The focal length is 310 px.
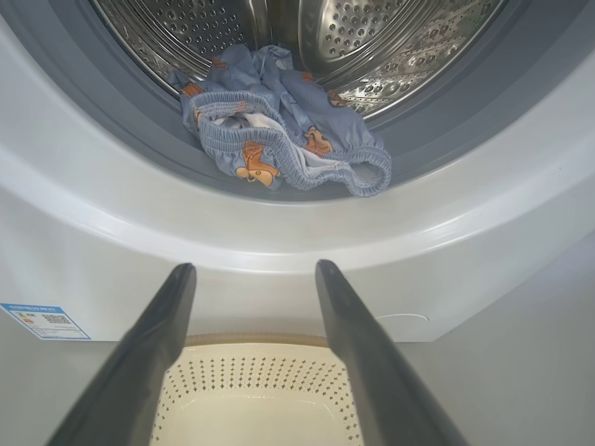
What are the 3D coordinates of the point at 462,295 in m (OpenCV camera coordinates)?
(0.184, 0.081, 0.364)

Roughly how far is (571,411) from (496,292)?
31.4cm

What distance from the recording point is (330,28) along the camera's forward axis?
460mm

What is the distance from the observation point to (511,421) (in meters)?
0.46

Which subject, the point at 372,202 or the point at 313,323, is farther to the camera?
the point at 313,323

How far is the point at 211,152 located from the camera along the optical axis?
19.2cm

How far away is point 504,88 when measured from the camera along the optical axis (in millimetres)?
191

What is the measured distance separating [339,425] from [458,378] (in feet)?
0.68

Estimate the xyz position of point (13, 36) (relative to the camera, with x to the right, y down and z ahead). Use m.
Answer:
(-0.140, -0.093, 0.127)

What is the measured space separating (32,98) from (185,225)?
0.432 ft

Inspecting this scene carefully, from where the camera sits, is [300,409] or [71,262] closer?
[71,262]

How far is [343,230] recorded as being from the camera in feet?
0.90

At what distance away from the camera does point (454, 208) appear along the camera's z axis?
10.25 inches

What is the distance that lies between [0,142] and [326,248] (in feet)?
0.84

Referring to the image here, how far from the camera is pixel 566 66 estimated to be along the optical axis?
6.96 inches

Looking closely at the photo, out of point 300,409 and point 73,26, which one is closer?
point 73,26

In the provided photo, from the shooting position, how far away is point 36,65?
0.456 ft

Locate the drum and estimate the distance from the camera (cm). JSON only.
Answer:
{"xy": [364, 36], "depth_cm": 47.6}
